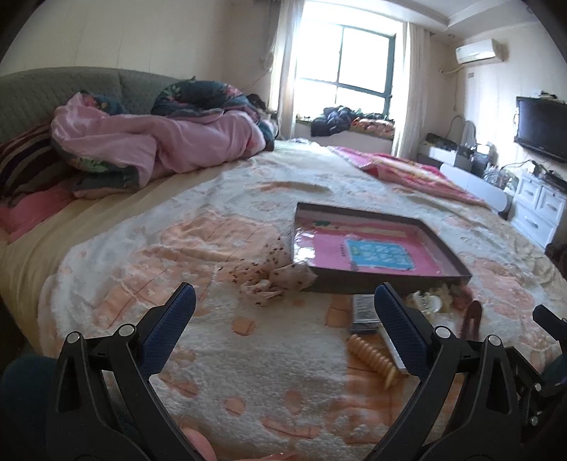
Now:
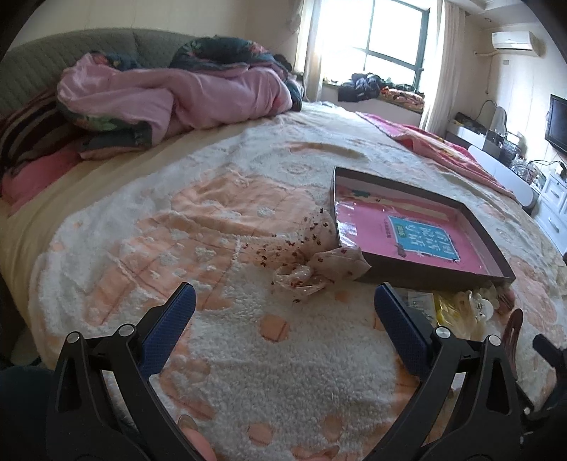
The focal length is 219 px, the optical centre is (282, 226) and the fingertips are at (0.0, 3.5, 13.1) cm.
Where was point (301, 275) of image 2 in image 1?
[261, 285]
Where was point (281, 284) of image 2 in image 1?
[246, 291]
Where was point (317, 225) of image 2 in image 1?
[276, 250]
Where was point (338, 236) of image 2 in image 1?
[291, 256]
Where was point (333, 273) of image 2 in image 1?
[286, 283]
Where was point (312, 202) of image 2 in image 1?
[278, 233]
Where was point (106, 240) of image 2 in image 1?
[108, 267]
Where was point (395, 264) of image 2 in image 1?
[346, 274]
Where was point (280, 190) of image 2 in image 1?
[251, 226]
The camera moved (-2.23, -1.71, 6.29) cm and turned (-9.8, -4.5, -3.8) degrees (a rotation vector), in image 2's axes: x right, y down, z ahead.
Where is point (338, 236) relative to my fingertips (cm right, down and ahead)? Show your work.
In image 1: (291, 256)
Lens distortion: small
Without the rotation = (291, 256) rotated by (9.8, 4.5, 3.8) degrees = (307, 220)
Parallax in x = 307 − 338 = -31 px
Pixels from centre = 307 − 282 = 25 px
Depth = (focal length × move right − pixels from centre × move ahead) / parallax = (219 × (-2.23) − 25 × 6.29) / (-31) = (-488.37 − 157.25) / (-31) = -645.62 / (-31) = 20.8 cm
Right of the camera = (x − centre x) × depth / focal length = (338 − 282) × 20.8 / 219 = 5.3 cm
Down from the camera = (y − centre y) × depth / focal length = (236 − 226) × 20.8 / 219 = 0.9 cm
Offset = (right, down, depth) − fingertips = (5.3, 0.9, 20.8) − (0.0, 3.5, 13.1) = (5.3, -2.6, 7.7) cm
Would the fingertips close on that exact spot? no
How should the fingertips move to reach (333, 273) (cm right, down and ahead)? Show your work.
In image 1: (286, 283)
Lens distortion: small
Without the rotation = (286, 283) rotated by (9.8, 4.5, 3.8) degrees = (300, 245)
Parallax in x = 300 − 333 = -33 px
Pixels from centre = 300 − 282 = 18 px
Depth = (focal length × move right − pixels from centre × move ahead) / parallax = (219 × (-2.23) − 18 × 6.29) / (-33) = (-488.37 − 113.22) / (-33) = -601.59 / (-33) = 18.2 cm
Right of the camera ≈ 4.3 cm
Down from the camera ≈ 4.1 cm
Offset = (right, down, depth) − fingertips = (4.3, 4.1, 18.2) − (0.0, 3.5, 13.1) = (4.3, 0.6, 5.1) cm
Would the fingertips close on that exact spot? no
